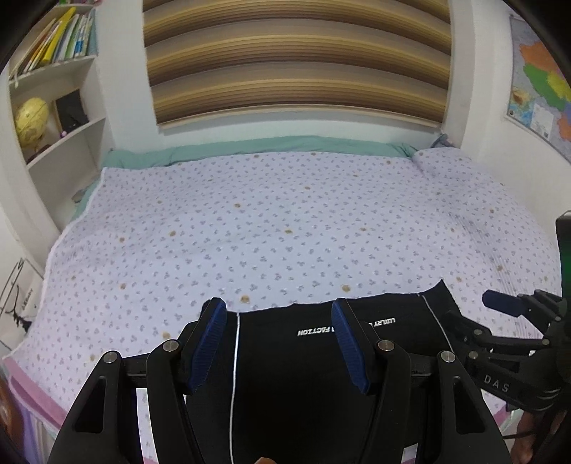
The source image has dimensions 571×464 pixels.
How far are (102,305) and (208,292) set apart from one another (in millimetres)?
305

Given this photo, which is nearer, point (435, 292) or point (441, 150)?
point (435, 292)

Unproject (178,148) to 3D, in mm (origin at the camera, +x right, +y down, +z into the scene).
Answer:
(-468, -422, 857)

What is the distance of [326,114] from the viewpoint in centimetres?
82.0

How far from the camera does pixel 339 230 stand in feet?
1.956

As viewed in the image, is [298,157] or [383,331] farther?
[298,157]

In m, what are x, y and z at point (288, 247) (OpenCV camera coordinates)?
(0.016, 0.015, 0.555)

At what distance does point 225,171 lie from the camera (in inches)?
30.79

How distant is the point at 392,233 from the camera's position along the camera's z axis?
22.85 inches

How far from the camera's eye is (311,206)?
26.24 inches

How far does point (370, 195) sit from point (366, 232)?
7.38 inches

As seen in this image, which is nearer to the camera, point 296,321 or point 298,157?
point 296,321

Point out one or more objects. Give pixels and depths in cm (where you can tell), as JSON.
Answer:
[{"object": "wall map", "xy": [539, 82]}, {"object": "striped blind", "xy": [296, 61], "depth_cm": 62.7}]

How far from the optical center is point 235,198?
68.2 centimetres

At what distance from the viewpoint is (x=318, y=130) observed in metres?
0.877

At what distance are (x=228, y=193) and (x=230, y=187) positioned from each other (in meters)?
0.040

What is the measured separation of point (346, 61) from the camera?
0.622 meters

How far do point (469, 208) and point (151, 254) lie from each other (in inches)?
40.74
